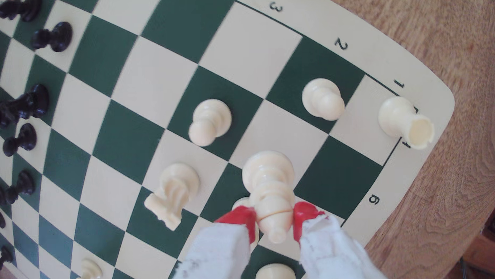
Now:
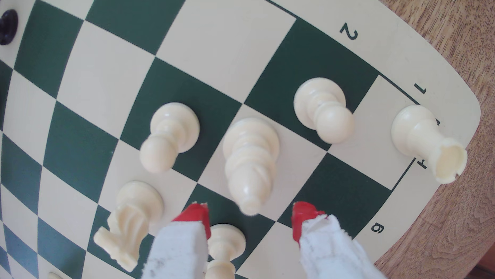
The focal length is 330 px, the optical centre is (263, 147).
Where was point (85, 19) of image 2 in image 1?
[140, 35]
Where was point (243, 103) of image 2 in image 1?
[264, 99]
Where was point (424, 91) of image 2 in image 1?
[402, 85]
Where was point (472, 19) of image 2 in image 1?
[442, 26]
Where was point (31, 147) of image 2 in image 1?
[80, 139]
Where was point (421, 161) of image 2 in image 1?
[405, 142]
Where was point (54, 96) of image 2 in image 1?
[109, 95]
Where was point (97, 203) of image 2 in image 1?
[141, 184]
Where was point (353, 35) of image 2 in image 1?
[344, 46]
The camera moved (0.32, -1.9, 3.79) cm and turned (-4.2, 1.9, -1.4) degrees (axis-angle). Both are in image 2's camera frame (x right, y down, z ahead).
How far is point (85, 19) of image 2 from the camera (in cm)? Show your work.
Match in image 1: (140, 35)
Lens distortion: too large to triangulate
Estimated depth ≈ 10.1 cm
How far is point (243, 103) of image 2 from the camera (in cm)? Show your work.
Match in image 1: (264, 99)
Lens distortion: small
With the camera's turn undone = (264, 99) rotated by (4.2, -1.9, 1.4) degrees = (254, 74)
Parallax in y = 74 - 103 = -29 px
Pixels from centre = 74 - 147 = -73 px
Depth = (focal length · move down - pixels from centre · move ahead) / parallax = (330 · (-1.9) - (-73) · 3.79) / (-29) = (-627 - (-276.67)) / (-29) = -350.33 / (-29) = 12.1 cm
